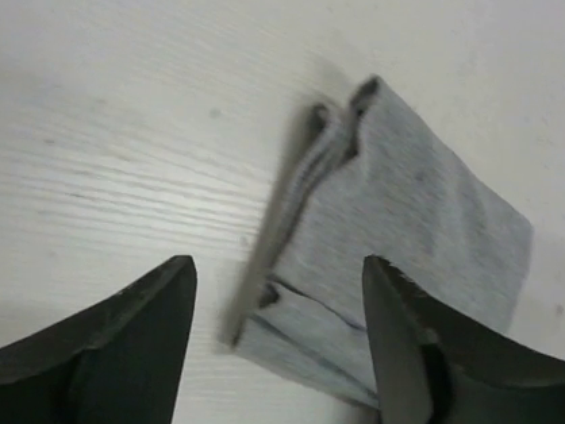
Can you tell how far the spot at <226, 278> is from the camera in cm? 25.6 centimeters.
From the spot at <254, 64>, how far is the spot at <473, 153> in cm? 18.6 centimeters.
what's the real distance the spot at <226, 278> to the spot at <298, 110>
Give it in cm. 10.1 centimeters.
Measure how far the spot at <376, 153> and the spot at <534, 4> are from each other. Give it in cm. 27.3 centimeters.
How far back from the lens is the spot at <376, 153> in cm? 29.1 centimeters.
